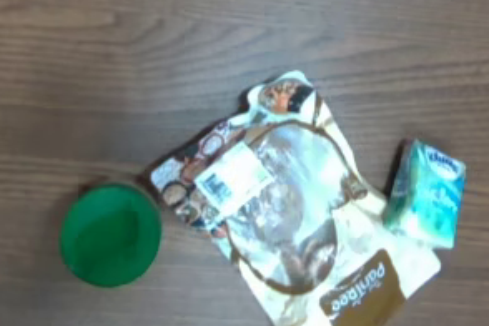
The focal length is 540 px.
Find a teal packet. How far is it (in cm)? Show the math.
Position in the image: (421, 217)
Edge pixels: (417, 236), (440, 153)
Size in the image = √((440 - 417)² + (236 - 153)²) = 86 px
Real size ≈ 7.0 cm
Depth = focal length × real size / size in the image = 540 × 7.0 / 86 = 44.0 cm
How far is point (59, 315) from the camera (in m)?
0.425
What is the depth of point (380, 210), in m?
0.451
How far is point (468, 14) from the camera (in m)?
0.492
